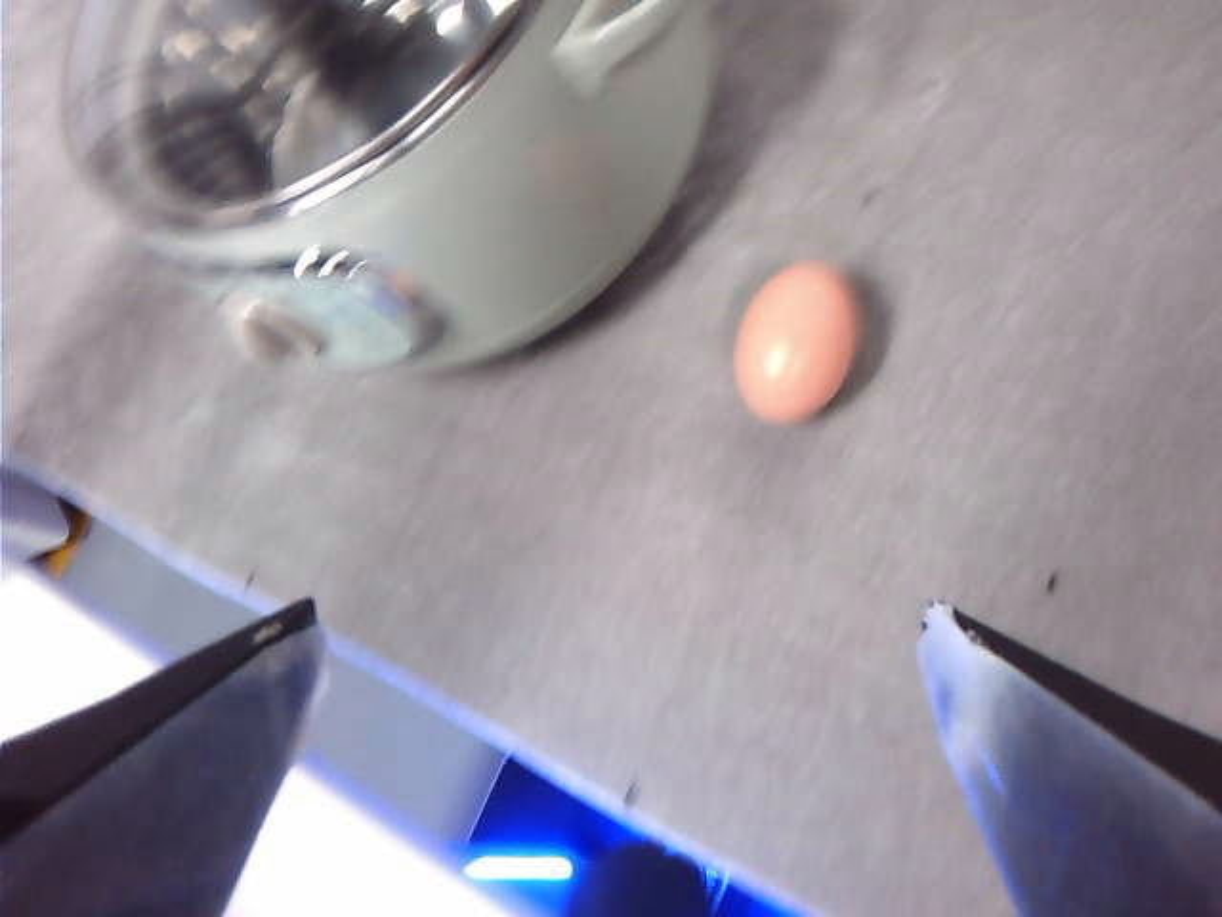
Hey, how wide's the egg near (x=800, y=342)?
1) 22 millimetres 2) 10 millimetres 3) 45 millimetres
3
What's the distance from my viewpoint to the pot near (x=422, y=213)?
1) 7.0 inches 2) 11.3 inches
2
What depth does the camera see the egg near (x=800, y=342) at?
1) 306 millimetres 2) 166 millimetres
1
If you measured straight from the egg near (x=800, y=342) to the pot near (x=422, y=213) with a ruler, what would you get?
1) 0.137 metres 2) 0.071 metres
1
